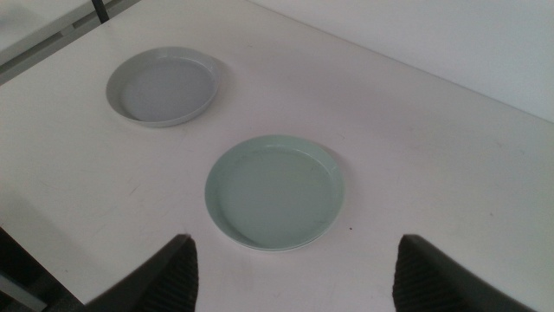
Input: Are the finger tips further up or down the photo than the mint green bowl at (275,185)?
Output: down
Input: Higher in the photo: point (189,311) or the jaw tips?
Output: the jaw tips
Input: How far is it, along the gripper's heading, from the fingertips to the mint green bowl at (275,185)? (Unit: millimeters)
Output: 387
